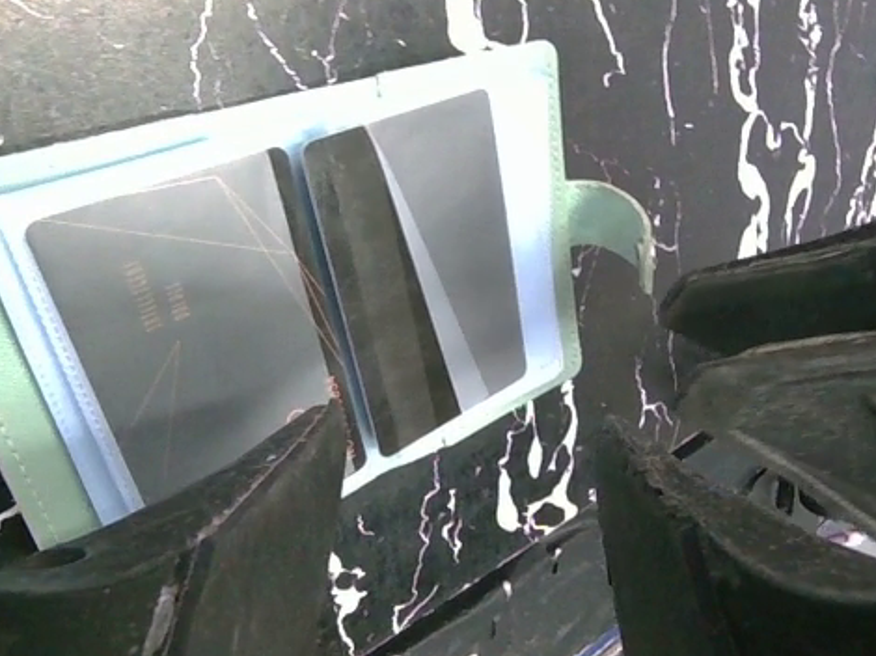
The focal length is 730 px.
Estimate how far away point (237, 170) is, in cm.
15.1
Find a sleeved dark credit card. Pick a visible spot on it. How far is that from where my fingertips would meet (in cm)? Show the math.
Where the fingertips would meet: pixel (466, 431), depth ≈ 14.9 cm
Sleeved dark credit card: pixel (183, 295), depth ≈ 14.9 cm
Forward = object depth − fingertip depth = 14.9 − 14.9 = 0.0 cm
Right of the fingertips ≈ -5.8 cm
Down from the fingertips ≈ -2.8 cm
Straight-line distance = √(forward² + right² + down²) = √(0.0² + (-5.8)² + (-2.8)²) = 6.4 cm
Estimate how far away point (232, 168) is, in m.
0.150
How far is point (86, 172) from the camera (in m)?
0.136
